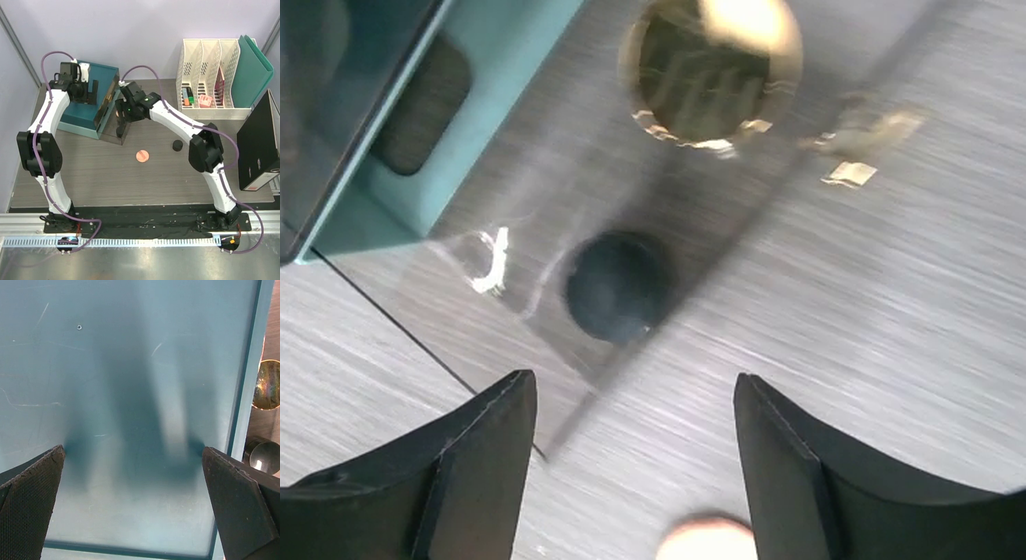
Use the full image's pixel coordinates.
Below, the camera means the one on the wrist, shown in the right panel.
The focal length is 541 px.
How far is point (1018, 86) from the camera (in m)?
0.206
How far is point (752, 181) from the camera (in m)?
0.235
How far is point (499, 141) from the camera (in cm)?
25.6
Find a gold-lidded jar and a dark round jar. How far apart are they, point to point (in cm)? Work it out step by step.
Gold-lidded jar: at (712, 58), depth: about 17.2 cm
Dark round jar: at (618, 286), depth: about 22.1 cm
Difference across the image: about 7.7 cm
Depth difference = 22.1 - 17.2 = 4.9 cm
Straight-line distance = sqrt(difference across the image^2 + depth difference^2) = sqrt(7.7^2 + 4.9^2) = 9.1 cm
